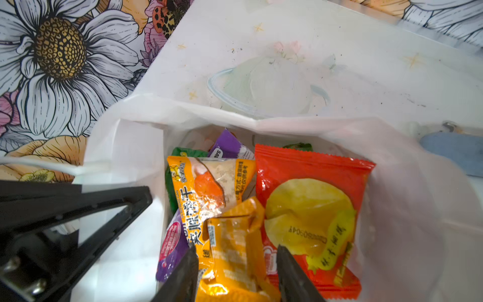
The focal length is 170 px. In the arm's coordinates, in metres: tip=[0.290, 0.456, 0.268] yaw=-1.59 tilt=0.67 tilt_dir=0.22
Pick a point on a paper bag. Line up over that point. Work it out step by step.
Paper bag: pixel (125, 156)
Spot straight below the gripper: (239, 247)
Offset right in the image ~ -0.074 m
Offset up in the image ~ 0.057 m
Image right, in the arm's axes = (cos(yaw), sin(yaw)) = (cos(-1.59), sin(-1.59)) = (-0.019, -1.000)
Image up, in the arm's axes = (-sin(yaw), cos(yaw)) = (1.000, -0.019)
Move = offset right * image right + offset up * image up = -0.074 * (-0.019, -1.000) + 0.057 * (1.000, -0.019) = (0.058, 0.073) m
Goal = tip + move = (0.290, 0.456) + (0.058, 0.073) = (0.348, 0.529) m
Length of the move = sqrt(0.058**2 + 0.073**2) = 0.093 m
Lined up before the move (within 0.02 m)? 0.093 >= 0.02, so no
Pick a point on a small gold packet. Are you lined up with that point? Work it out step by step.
Small gold packet: pixel (235, 243)
Spot straight below the gripper: (239, 247)
Offset right in the image ~ -0.002 m
Offset up in the image ~ 0.003 m
Image right, in the arm's axes = (cos(yaw), sin(yaw)) = (cos(-1.59), sin(-1.59)) = (-0.019, -1.000)
Image up, in the arm's axes = (-sin(yaw), cos(yaw)) = (1.000, -0.019)
Move = offset right * image right + offset up * image up = -0.002 * (-0.019, -1.000) + 0.003 * (1.000, -0.019) = (0.003, 0.002) m
Goal = tip + move = (0.290, 0.456) + (0.003, 0.002) = (0.293, 0.458) m
Length of the move = sqrt(0.003**2 + 0.002**2) = 0.004 m
Lined up (within 0.02 m)? 0.004 < 0.02, so yes
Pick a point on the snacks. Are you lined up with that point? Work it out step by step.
Snacks: pixel (261, 209)
Spot straight below the gripper: (239, 247)
Offset right in the image ~ 0.016 m
Offset up in the image ~ 0.022 m
Image right, in the arm's axes = (cos(yaw), sin(yaw)) = (cos(-1.59), sin(-1.59)) = (-0.019, -1.000)
Image up, in the arm's axes = (-sin(yaw), cos(yaw)) = (1.000, -0.019)
Move = offset right * image right + offset up * image up = 0.016 * (-0.019, -1.000) + 0.022 * (1.000, -0.019) = (0.022, -0.016) m
Goal = tip + move = (0.290, 0.456) + (0.022, -0.016) = (0.312, 0.440) m
Length of the move = sqrt(0.022**2 + (-0.016)**2) = 0.027 m
Lined up (within 0.02 m)? 0.027 >= 0.02, so no
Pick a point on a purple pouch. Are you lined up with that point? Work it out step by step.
Purple pouch: pixel (171, 251)
Spot straight below the gripper: (239, 247)
Offset right in the image ~ -0.059 m
Offset up in the image ~ -0.010 m
Image right, in the arm's axes = (cos(yaw), sin(yaw)) = (cos(-1.59), sin(-1.59)) = (-0.019, -1.000)
Image up, in the arm's axes = (-sin(yaw), cos(yaw)) = (1.000, -0.019)
Move = offset right * image right + offset up * image up = -0.059 * (-0.019, -1.000) + (-0.010) * (1.000, -0.019) = (-0.009, 0.059) m
Goal = tip + move = (0.290, 0.456) + (-0.009, 0.059) = (0.281, 0.515) m
Length of the move = sqrt((-0.009)**2 + 0.059**2) = 0.060 m
Lined up (within 0.02 m)? 0.060 >= 0.02, so no
